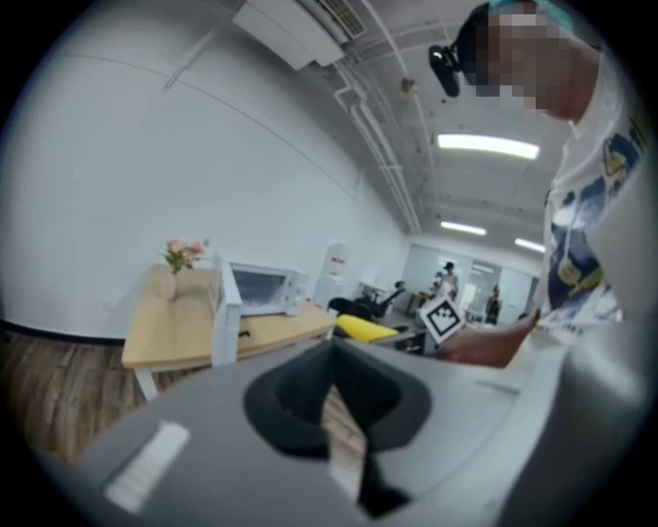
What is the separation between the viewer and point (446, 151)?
214.0 cm

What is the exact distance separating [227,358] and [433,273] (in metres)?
5.938

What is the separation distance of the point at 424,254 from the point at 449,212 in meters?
1.724

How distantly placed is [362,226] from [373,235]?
0.583 meters

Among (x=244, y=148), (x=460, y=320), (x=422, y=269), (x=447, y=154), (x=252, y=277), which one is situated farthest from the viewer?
(x=422, y=269)

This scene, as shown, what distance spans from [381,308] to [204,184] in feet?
9.713

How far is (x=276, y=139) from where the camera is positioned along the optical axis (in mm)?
1289

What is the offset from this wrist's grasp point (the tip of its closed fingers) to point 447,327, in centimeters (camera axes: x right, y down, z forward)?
(20.0, 6.2, 11.5)

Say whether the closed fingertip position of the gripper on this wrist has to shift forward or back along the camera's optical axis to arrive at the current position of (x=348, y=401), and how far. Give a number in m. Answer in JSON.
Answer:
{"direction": "back", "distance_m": 0.026}

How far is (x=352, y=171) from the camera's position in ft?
7.799

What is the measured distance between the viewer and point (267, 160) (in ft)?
4.248

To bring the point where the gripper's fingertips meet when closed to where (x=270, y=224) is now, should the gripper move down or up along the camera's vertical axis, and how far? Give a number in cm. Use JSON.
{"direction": "up", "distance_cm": 44.5}

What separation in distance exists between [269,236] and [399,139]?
278.1 cm

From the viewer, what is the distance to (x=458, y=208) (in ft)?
11.912

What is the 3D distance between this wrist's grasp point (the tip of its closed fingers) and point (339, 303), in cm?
138.1

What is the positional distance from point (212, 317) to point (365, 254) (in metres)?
3.056

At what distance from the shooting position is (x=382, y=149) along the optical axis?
2.141 m

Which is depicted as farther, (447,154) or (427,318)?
(447,154)

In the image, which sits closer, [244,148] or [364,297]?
[244,148]

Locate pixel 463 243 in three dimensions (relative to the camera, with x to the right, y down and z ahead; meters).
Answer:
(4.564, -0.676, 4.347)

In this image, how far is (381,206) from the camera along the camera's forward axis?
3.498 meters

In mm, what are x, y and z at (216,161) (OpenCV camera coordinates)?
(-911, -819, 945)

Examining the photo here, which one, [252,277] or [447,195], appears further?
[447,195]

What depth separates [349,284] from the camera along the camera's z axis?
302.7 centimetres

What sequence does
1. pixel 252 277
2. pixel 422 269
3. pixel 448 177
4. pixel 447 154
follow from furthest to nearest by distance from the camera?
pixel 422 269 > pixel 448 177 > pixel 447 154 > pixel 252 277

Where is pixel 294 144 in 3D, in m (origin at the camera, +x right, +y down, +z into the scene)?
(-0.399, -1.330, 1.469)

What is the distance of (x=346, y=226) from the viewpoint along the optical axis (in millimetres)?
2582
